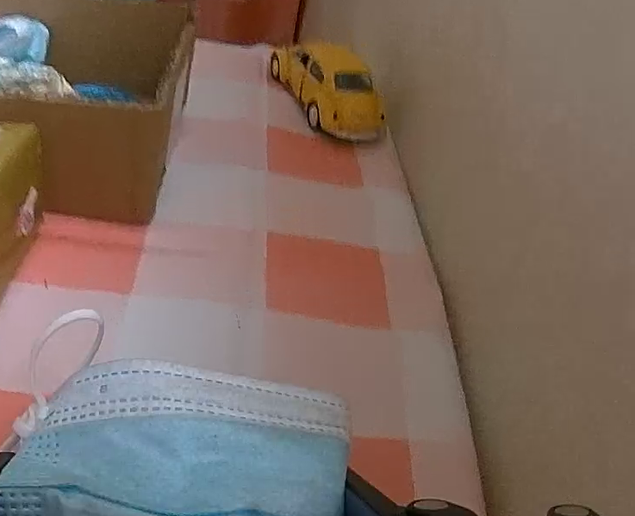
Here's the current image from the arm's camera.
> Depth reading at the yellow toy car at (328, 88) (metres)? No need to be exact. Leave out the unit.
0.39
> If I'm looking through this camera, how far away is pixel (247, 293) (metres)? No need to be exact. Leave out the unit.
0.27
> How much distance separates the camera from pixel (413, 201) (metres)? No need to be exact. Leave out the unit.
0.37
